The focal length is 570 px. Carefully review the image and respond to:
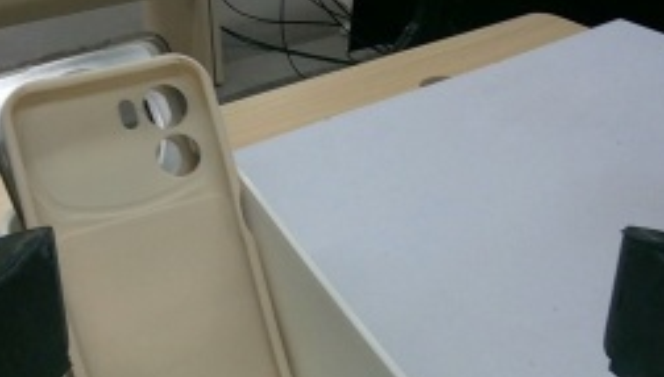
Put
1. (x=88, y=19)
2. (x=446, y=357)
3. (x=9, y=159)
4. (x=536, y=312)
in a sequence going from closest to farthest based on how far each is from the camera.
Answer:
(x=9, y=159), (x=446, y=357), (x=536, y=312), (x=88, y=19)

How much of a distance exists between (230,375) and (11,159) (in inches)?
4.80

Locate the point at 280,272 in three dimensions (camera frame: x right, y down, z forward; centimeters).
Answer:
(-2.1, 3.4, 22.6)

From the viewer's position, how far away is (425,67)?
0.594 m

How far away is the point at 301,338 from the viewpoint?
22.7 cm

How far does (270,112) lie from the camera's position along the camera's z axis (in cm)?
51.3

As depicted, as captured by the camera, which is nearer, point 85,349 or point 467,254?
point 85,349

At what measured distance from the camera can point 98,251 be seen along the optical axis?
221mm

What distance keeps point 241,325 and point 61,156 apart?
0.100m

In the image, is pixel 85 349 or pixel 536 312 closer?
pixel 85 349

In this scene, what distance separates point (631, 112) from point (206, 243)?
1.342ft

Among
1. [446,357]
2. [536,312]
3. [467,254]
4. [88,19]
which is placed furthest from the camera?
[88,19]

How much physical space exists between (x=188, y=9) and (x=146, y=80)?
1664 millimetres

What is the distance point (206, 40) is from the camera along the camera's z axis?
1772 millimetres

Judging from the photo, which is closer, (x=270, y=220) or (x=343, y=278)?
(x=270, y=220)

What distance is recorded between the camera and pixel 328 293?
194 mm

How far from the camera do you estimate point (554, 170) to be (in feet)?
1.401

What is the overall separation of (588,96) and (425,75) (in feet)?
0.488

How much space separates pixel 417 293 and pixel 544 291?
0.072 meters

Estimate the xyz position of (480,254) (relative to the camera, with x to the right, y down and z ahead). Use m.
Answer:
(0.089, 0.040, 0.352)

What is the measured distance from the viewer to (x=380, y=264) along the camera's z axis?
33.8 cm

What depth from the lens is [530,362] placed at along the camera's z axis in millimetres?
290

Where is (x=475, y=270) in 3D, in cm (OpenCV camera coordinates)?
(8.3, 4.8, 34.0)
